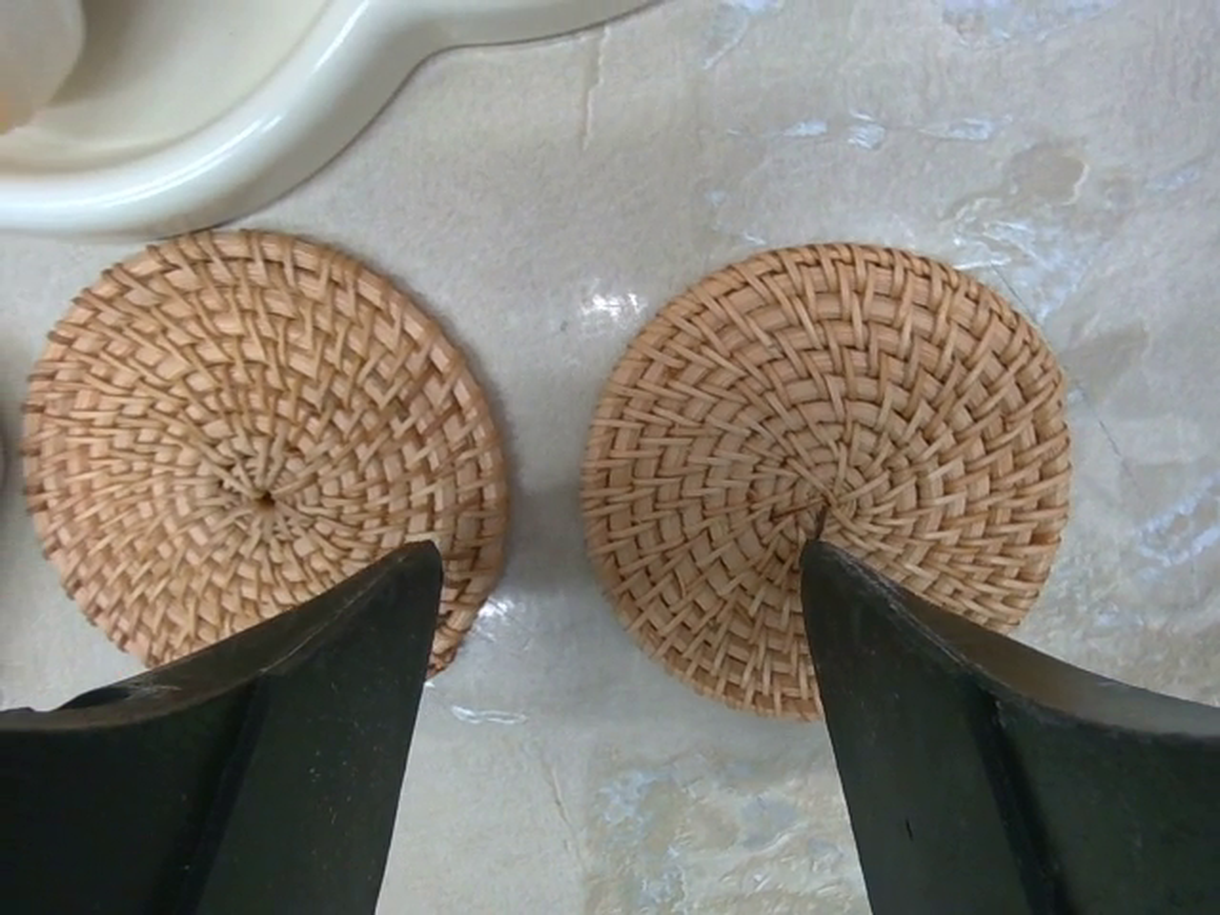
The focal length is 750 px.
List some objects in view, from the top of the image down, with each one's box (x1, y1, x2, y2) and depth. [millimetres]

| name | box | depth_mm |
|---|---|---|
| white ceramic tray | [0, 0, 650, 238] | 138 |
| round woven rattan coaster | [23, 233, 507, 673] | 155 |
| round woven rattan coaster | [581, 244, 1069, 719] | 144 |

